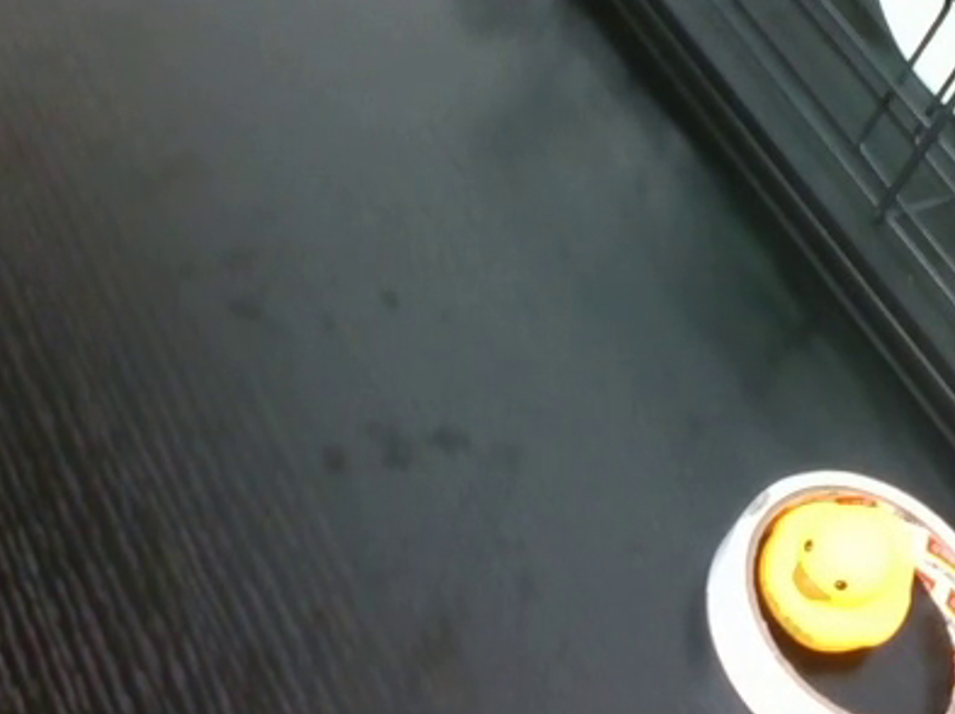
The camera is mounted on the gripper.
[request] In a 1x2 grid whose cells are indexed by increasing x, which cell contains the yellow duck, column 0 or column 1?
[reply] column 1
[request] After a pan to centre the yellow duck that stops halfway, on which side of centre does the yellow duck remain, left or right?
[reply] right
